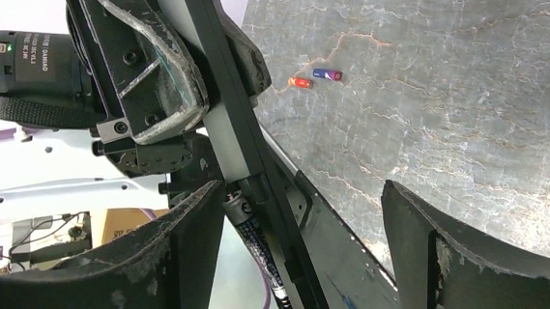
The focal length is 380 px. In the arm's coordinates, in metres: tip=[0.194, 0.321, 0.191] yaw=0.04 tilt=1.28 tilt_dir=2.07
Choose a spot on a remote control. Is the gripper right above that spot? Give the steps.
Remote control: at (198, 45)
Spot straight below the gripper: (301, 188)
Gap right in the image ≈ 0.011 m, ignoring height (the point only appears left of the landing spot because of the viewpoint)
Gap up in the image ≈ 0.045 m
Image right, in the arm's axes = (cos(yaw), sin(yaw)) = (cos(0.04), sin(0.04)) = (0.999, 0.040)
Image up, in the arm's axes = (-sin(yaw), cos(yaw)) = (-0.040, 0.999)
Move = gap right × image right + gap up × image up = 0.011 × (0.999, 0.040) + 0.045 × (-0.040, 0.999) = (0.009, 0.045) m
New position = tip + move = (0.194, 0.321) + (0.009, 0.045) = (0.203, 0.366) m
Distance to move = √(0.009² + 0.045²) = 0.046 m
Lined up (within 0.02 m)? 0.046 ≥ 0.02, so no
